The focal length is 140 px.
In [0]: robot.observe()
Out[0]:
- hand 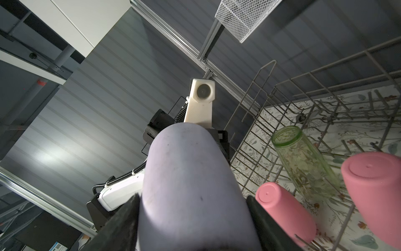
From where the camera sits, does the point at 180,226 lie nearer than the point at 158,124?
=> Yep.
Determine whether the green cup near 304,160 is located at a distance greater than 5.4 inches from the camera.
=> Yep.
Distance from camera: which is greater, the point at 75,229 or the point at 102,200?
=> The point at 75,229.
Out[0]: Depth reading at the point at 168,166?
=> 3.5 inches.
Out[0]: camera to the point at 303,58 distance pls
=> 18.8 inches.
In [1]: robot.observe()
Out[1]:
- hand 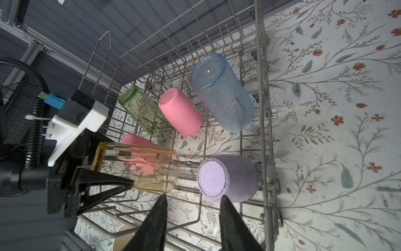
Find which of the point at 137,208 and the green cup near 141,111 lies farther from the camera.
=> The point at 137,208.
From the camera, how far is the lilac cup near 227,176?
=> 7.2 inches.
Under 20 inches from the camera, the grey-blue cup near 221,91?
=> Yep.
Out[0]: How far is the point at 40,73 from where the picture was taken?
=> 69.0 inches.
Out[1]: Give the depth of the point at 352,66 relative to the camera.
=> 10.5 inches.
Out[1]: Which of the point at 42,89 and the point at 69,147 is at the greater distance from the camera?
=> The point at 69,147.
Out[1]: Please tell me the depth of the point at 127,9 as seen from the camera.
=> 19.1 inches.
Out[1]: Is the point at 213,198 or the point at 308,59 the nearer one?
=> The point at 213,198.
